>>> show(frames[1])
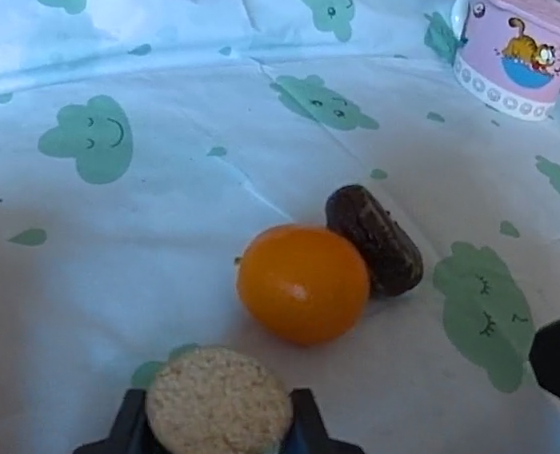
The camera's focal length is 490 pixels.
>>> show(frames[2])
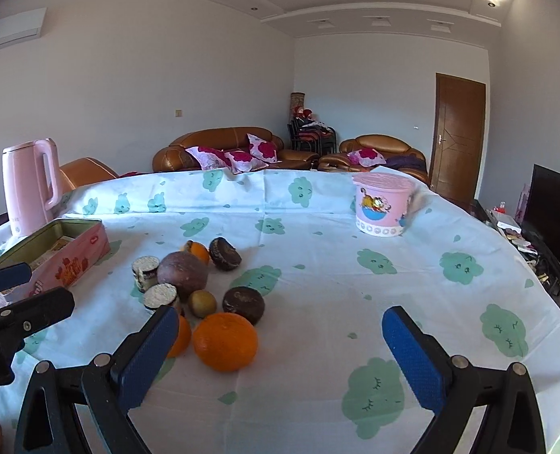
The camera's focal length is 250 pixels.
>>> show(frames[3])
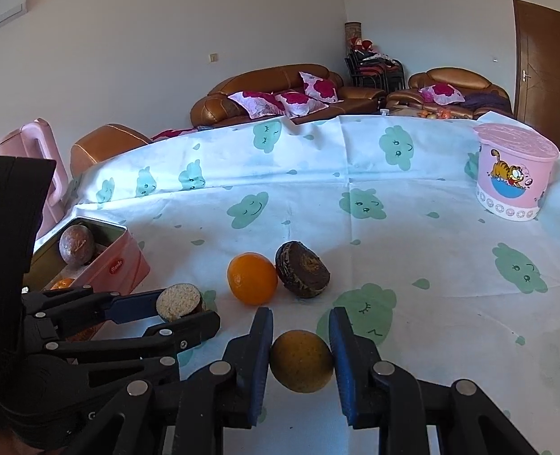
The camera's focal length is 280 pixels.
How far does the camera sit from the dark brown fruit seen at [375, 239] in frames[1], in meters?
0.153 m
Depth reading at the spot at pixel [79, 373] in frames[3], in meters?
0.075 m
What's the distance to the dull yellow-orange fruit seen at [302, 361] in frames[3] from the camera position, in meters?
0.093 m
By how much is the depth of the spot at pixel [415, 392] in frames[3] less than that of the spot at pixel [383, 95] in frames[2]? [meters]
3.349 m
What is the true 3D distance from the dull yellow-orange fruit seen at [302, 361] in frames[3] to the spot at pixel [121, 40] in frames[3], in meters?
2.660 m
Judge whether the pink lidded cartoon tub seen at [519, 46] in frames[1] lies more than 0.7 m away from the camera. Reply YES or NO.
NO
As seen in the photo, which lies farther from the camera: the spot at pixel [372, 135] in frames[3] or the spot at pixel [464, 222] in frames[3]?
the spot at pixel [372, 135] in frames[3]
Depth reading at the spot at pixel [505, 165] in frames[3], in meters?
0.198 m
